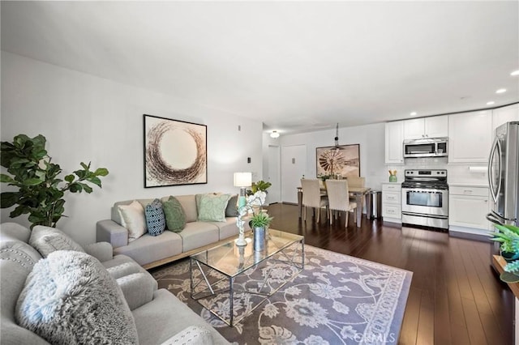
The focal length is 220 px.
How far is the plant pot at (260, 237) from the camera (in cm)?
230.9
